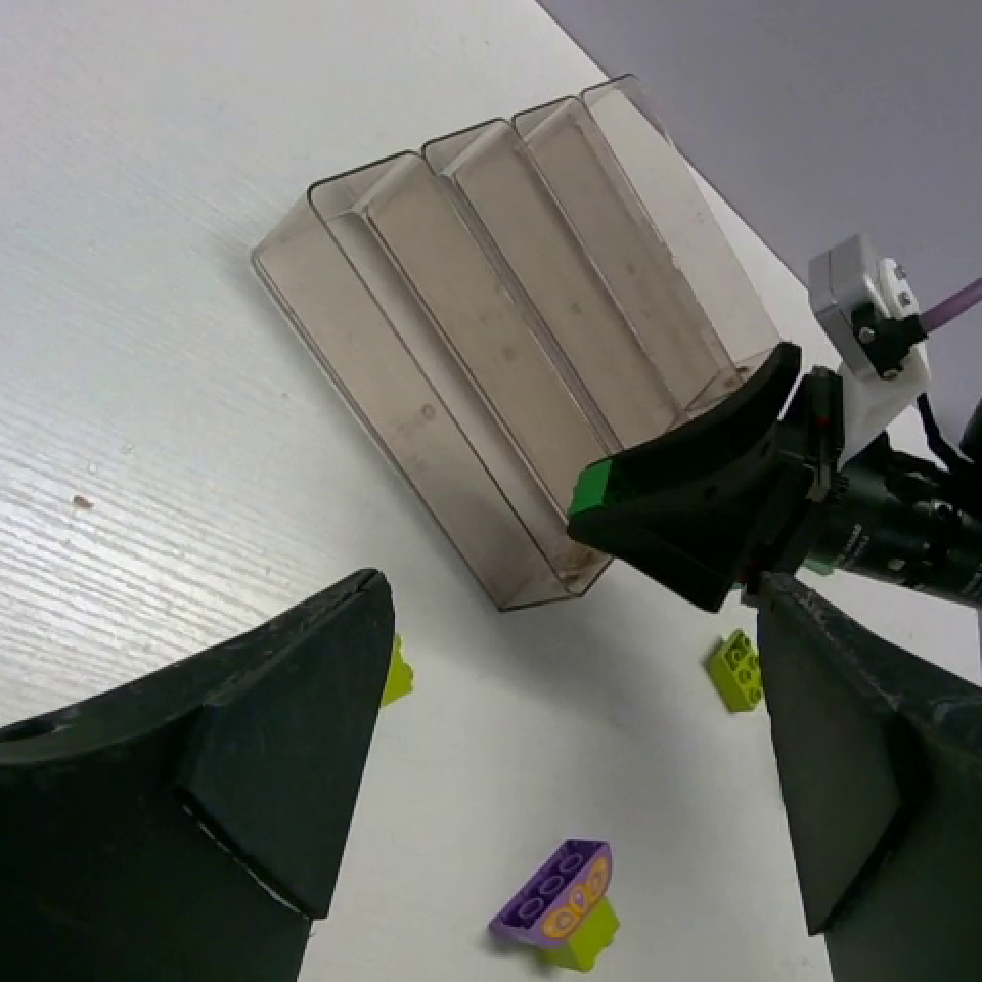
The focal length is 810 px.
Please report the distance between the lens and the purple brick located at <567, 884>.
The depth is 39.3 cm.
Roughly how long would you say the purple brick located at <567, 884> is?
Somewhere around 6.3 cm.
